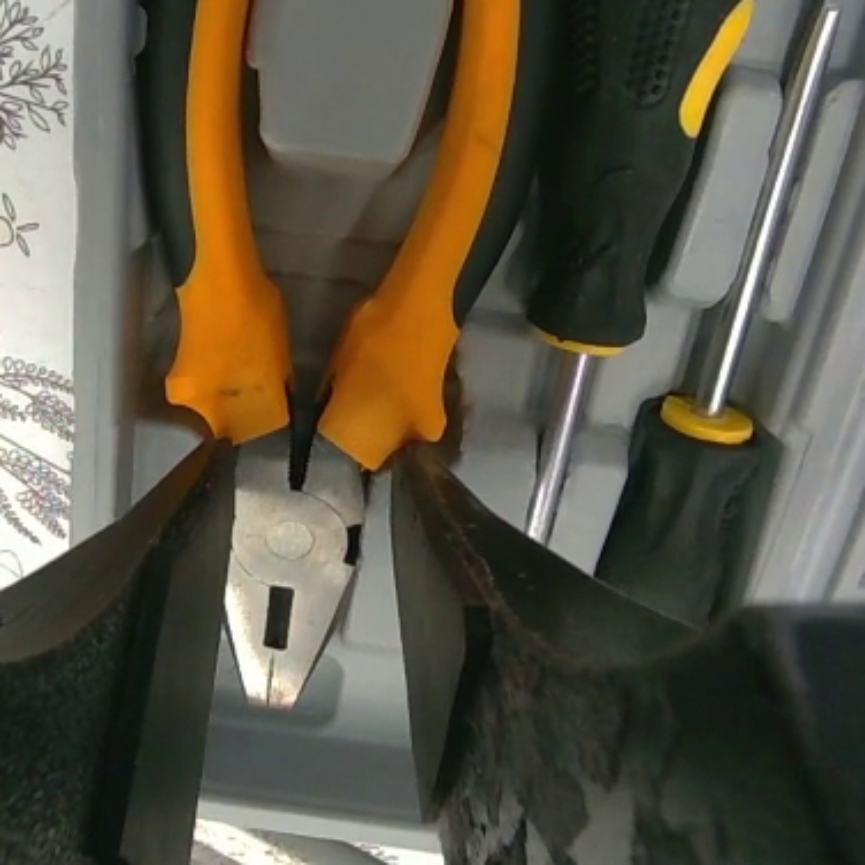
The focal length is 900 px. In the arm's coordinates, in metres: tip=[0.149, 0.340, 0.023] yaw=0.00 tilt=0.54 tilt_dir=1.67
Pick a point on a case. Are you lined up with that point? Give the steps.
Case: pixel (330, 755)
Going straight down, the gripper lands at: (311, 452)
Gap right in the image ≈ 0.002 m
Gap up in the image ≈ -0.081 m
Image right, in the arm's axes = (cos(yaw), sin(yaw)) = (cos(0.00), sin(0.00)) = (1.000, 0.000)
Image up, in the arm's axes = (-sin(yaw), cos(yaw)) = (0.000, 1.000)
Move = gap right × image right + gap up × image up = 0.002 × (1.000, 0.000) + (-0.081) × (0.000, 1.000) = (0.002, -0.081) m
New position = tip + move = (0.149, 0.340) + (0.002, -0.081) = (0.151, 0.259) m
Distance to move = √(0.002² + (-0.081)²) = 0.081 m
Lined up (within 0.02 m)? 0.081 ≥ 0.02, so no
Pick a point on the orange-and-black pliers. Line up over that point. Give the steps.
Orange-and-black pliers: pixel (226, 134)
Going straight down, the gripper lands at: (311, 452)
Gap right in the image ≈ -0.012 m
Gap up in the image ≈ 0.053 m
Image right, in the arm's axes = (cos(yaw), sin(yaw)) = (cos(0.00), sin(0.00)) = (1.000, 0.000)
Image up, in the arm's axes = (-sin(yaw), cos(yaw)) = (0.000, 1.000)
Move = gap right × image right + gap up × image up = -0.012 × (1.000, 0.000) + 0.053 × (0.000, 1.000) = (-0.012, 0.053) m
New position = tip + move = (0.149, 0.340) + (-0.012, 0.053) = (0.137, 0.393) m
Distance to move = √((-0.012)² + 0.053²) = 0.054 m
Lined up to begin with (within 0.02 m)? 0.054 ≥ 0.02, so no
